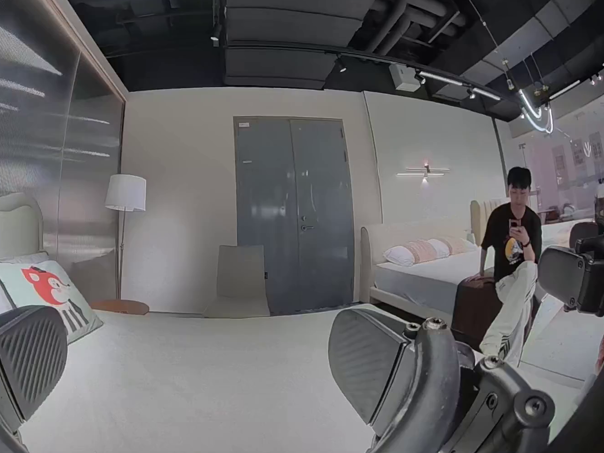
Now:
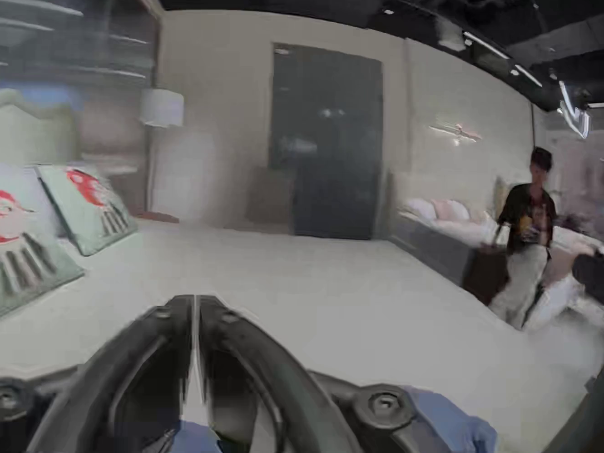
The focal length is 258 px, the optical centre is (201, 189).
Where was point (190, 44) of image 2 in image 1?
[153, 124]
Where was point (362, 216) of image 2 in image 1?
[340, 275]
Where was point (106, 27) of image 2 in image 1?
[70, 109]
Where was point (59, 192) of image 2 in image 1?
[15, 292]
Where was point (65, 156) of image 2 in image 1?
[25, 248]
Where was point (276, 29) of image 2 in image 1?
[236, 103]
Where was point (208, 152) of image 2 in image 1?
[177, 233]
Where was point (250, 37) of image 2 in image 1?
[210, 113]
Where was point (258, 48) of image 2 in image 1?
[220, 124]
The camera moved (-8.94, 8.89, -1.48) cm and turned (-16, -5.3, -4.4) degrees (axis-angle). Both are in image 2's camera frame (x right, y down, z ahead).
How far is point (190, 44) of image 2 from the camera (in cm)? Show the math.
Same point in image 1: (153, 124)
Lens distortion: too large to triangulate
Depth ≈ 281.4 cm
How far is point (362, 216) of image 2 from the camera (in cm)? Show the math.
Same point in image 1: (340, 275)
Lens distortion: too large to triangulate
Depth ≈ 273.1 cm
